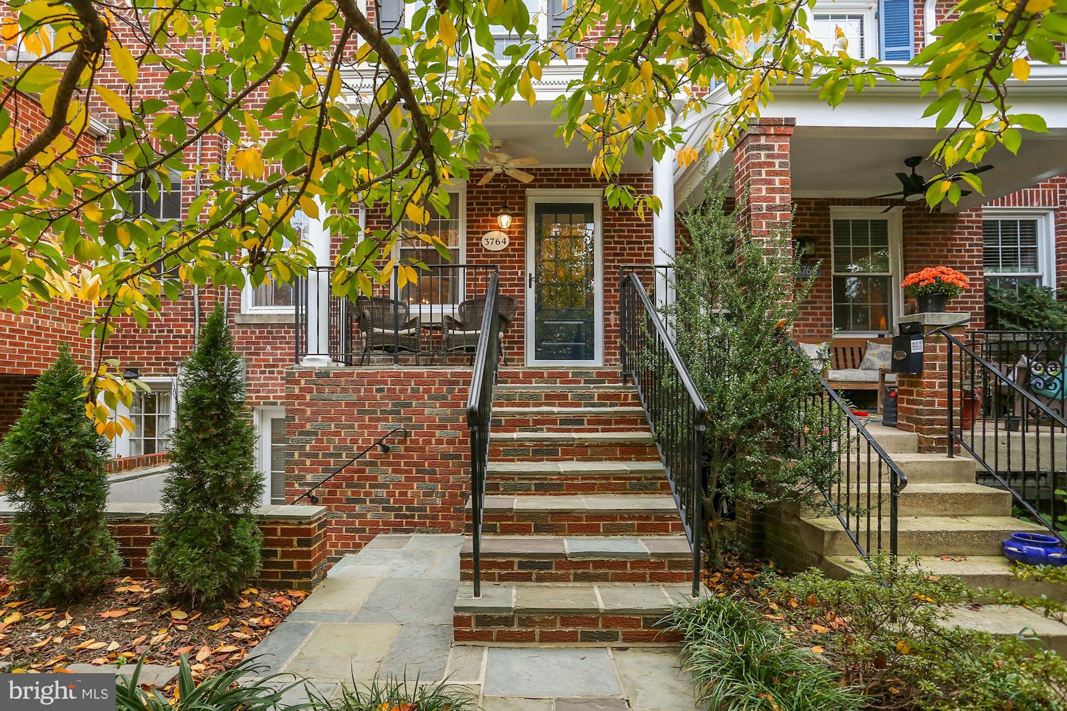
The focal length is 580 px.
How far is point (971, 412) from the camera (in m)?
5.656
